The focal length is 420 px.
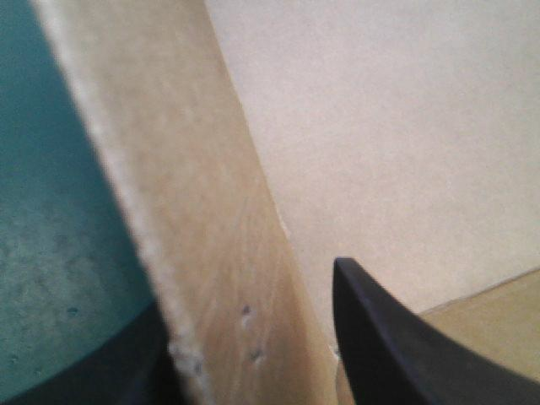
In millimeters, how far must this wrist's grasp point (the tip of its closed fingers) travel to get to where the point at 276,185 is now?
63

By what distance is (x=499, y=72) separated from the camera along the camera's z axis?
0.596 ft

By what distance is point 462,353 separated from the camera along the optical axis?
0.233ft

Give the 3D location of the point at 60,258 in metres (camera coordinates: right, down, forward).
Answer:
(-0.082, 0.031, 0.166)

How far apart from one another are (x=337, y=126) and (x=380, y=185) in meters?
0.032

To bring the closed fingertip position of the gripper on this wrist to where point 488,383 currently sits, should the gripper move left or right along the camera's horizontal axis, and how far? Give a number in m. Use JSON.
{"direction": "right", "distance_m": 0.031}

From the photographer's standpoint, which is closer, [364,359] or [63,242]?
[364,359]

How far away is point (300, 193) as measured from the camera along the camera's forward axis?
0.582ft

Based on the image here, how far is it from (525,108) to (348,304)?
140 mm

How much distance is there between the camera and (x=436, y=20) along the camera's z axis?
17.6cm

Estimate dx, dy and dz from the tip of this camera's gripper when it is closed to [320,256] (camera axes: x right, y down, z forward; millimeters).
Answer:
(22, 2, 63)

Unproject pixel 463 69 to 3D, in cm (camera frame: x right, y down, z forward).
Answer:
(8.4, -4.8, 18.0)

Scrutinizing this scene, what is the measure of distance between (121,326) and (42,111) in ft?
0.300

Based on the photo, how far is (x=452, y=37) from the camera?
177mm

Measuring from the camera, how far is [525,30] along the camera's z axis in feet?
0.593

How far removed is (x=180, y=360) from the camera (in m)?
0.075

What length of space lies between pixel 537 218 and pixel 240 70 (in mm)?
150

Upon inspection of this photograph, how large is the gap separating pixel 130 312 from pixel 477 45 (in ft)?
0.604

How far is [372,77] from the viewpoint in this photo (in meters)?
0.175

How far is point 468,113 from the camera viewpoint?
18.2 cm

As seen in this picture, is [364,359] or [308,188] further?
[308,188]

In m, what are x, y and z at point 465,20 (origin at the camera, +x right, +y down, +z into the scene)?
(0.083, -0.068, 0.177)

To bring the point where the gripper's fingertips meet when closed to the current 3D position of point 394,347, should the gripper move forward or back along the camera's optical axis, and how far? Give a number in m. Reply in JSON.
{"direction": "back", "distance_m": 0.046}

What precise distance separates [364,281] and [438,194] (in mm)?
101
